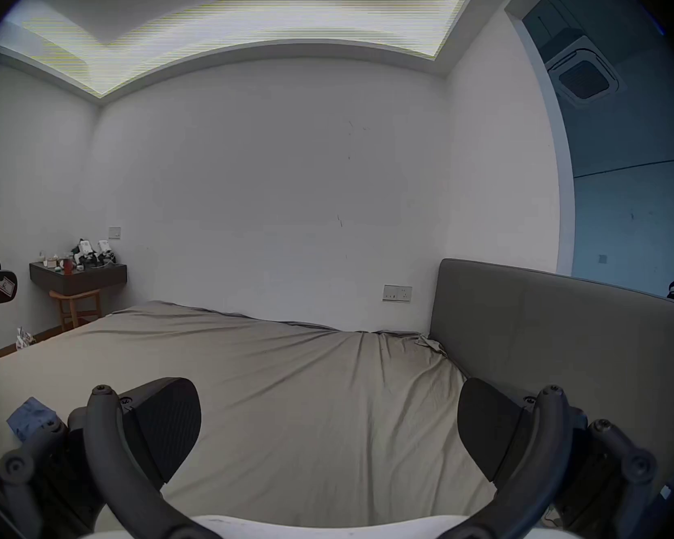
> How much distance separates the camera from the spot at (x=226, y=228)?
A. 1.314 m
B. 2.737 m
A
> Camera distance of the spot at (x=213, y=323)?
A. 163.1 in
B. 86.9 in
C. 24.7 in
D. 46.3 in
D
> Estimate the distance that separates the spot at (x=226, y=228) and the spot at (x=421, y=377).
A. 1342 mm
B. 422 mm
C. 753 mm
A
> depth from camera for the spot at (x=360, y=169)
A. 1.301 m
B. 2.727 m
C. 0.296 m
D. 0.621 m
A
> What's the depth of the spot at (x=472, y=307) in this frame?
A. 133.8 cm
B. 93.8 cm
B
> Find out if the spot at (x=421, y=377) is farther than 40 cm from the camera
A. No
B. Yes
B
